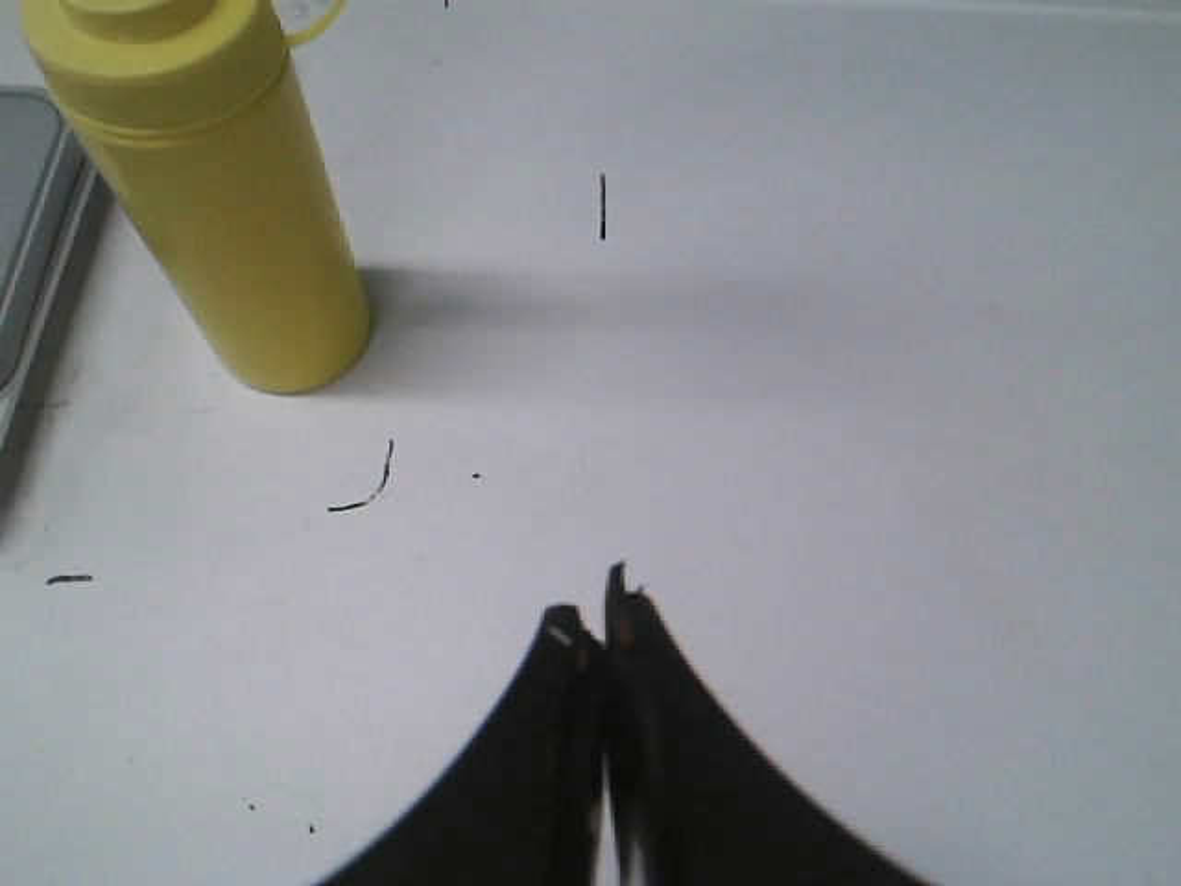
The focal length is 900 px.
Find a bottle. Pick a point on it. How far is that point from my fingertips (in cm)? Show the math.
Where the fingertips would meet: at (602, 669), depth ≈ 11.7 cm
Bottle: at (178, 93), depth ≈ 23.1 cm
Forward = object depth − fingertip depth = 23.1 − 11.7 = 11.4 cm
Right of the fingertips ≈ -10.7 cm
Down from the fingertips ≈ -11.5 cm
Straight-line distance = √(forward² + right² + down²) = √(11.4² + (-10.7)² + (-11.5)²) = 19.4 cm
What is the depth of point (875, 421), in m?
0.36
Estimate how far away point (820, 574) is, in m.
0.33
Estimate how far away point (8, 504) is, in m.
0.34
